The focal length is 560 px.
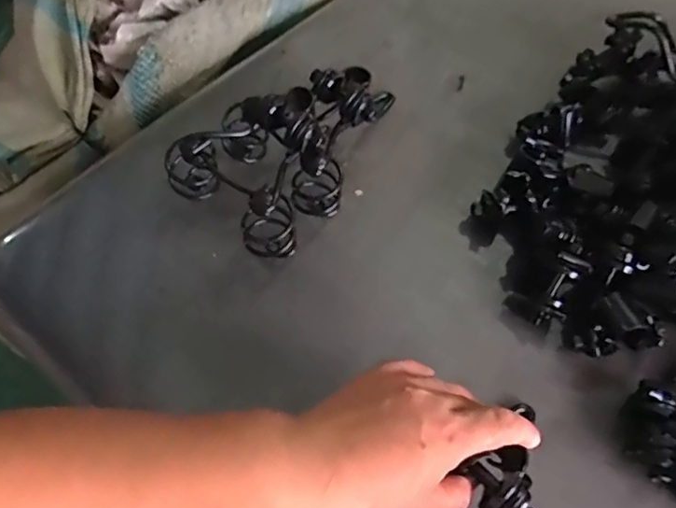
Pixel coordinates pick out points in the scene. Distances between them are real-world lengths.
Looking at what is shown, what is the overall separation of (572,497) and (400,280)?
0.659 ft

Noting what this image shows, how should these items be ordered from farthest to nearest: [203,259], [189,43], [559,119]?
[189,43]
[559,119]
[203,259]

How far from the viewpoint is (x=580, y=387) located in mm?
452

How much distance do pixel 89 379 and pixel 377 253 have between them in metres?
0.261

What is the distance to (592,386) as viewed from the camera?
45.3 centimetres

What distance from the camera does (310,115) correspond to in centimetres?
45.8

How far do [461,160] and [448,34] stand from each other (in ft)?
0.519

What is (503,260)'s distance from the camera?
1.669 ft

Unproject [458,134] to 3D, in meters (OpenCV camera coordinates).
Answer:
(0.121, -0.122, 0.588)

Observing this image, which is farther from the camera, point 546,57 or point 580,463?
point 546,57

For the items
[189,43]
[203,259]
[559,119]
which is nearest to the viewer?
[203,259]

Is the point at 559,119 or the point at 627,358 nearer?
the point at 627,358

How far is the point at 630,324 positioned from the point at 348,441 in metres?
0.251

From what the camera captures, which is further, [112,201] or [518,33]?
[518,33]

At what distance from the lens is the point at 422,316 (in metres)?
0.473

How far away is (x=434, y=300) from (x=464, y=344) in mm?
43

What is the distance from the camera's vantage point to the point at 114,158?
0.530 m

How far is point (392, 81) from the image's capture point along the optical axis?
1.961 feet

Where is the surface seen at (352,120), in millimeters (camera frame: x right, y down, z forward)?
(12, -118, 501)

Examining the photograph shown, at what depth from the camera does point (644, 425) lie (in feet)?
1.406

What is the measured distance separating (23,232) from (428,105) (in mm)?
416

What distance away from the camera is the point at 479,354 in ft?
1.510

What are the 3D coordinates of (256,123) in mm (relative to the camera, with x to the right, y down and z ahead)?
(-69, -109, 466)
